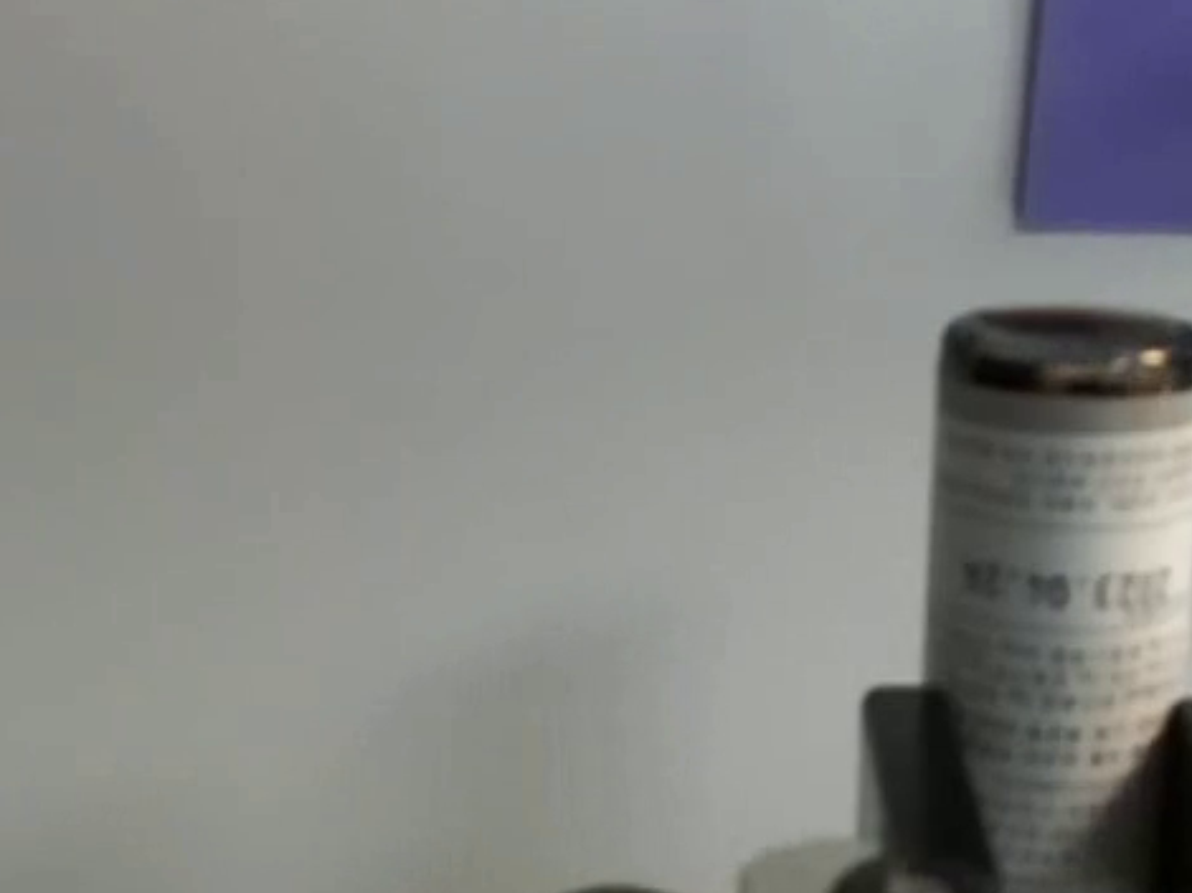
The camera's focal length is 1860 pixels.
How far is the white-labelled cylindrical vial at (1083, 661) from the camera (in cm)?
16.5
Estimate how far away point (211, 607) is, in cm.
28.3
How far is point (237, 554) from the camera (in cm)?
27.9
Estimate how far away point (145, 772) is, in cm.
29.4
